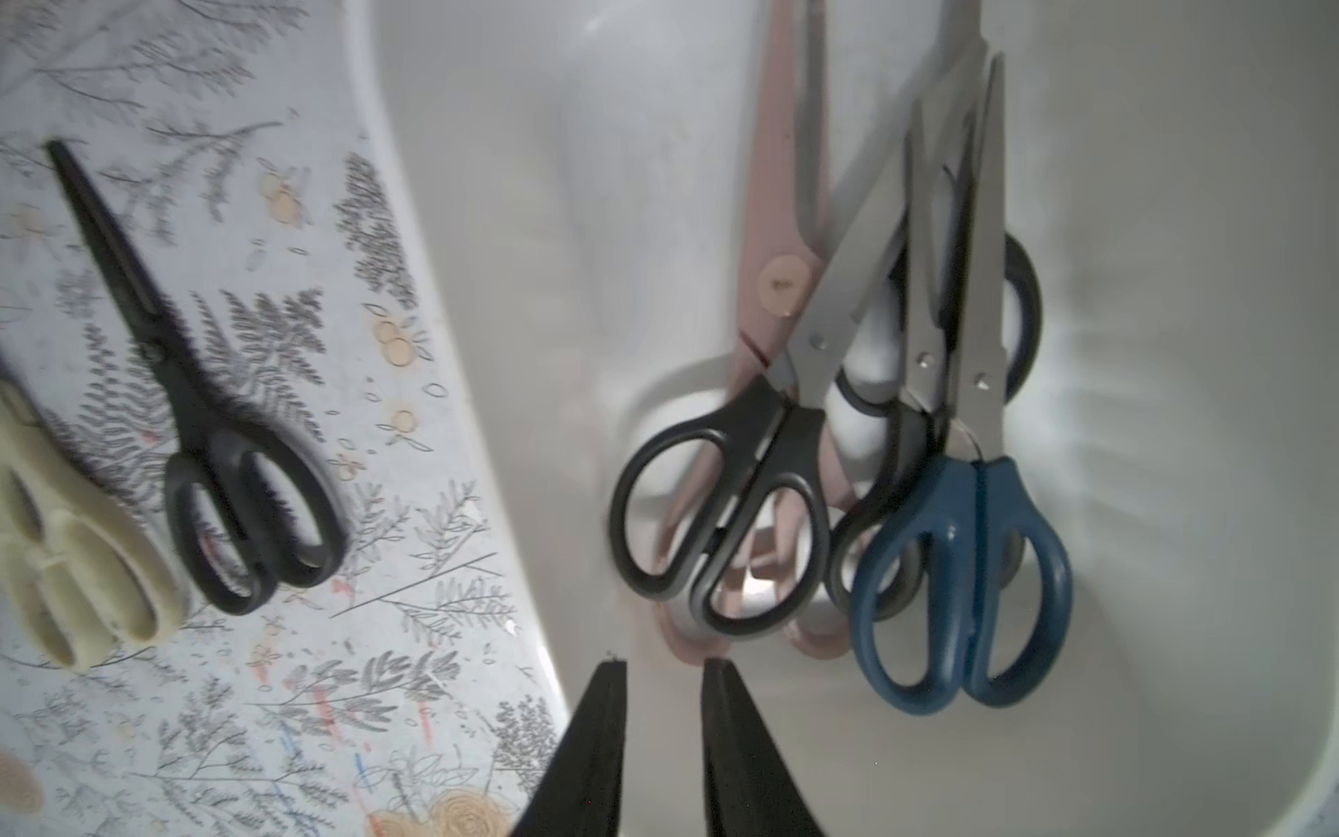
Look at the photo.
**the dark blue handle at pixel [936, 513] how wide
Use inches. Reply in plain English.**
Side to side, the width of the dark blue handle at pixel [936, 513] is about 1.2 in.

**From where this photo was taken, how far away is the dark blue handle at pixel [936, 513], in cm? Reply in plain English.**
The camera sees the dark blue handle at pixel [936, 513] at a depth of 13.0 cm.

